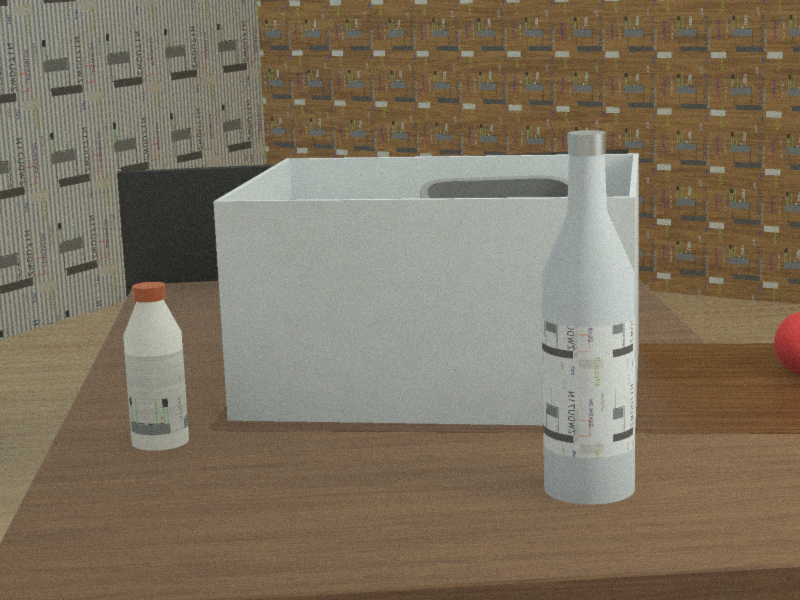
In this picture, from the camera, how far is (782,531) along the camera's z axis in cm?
117.3

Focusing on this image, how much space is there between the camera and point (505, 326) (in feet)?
4.715

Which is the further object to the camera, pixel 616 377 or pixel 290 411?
pixel 290 411

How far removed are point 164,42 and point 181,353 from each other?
3919 millimetres

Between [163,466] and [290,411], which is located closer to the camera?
[163,466]

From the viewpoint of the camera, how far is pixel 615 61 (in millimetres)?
4891

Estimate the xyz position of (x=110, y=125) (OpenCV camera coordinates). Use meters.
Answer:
(-0.954, -0.575, 4.995)

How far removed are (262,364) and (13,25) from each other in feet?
11.156

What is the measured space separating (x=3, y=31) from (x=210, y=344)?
3050mm

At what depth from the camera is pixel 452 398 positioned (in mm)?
1462

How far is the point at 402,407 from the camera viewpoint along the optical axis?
147.2 cm

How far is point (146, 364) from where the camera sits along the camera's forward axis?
1.403m

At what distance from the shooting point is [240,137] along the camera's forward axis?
5584 millimetres

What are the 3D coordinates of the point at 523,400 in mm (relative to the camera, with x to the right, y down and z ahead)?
(118, 96, 1451)

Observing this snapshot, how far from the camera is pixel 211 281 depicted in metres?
2.157

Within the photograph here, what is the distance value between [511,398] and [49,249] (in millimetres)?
3581

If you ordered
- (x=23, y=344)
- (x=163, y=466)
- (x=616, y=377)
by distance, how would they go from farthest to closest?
(x=23, y=344) → (x=163, y=466) → (x=616, y=377)

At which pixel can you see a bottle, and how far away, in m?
(588,342), 1.214 m
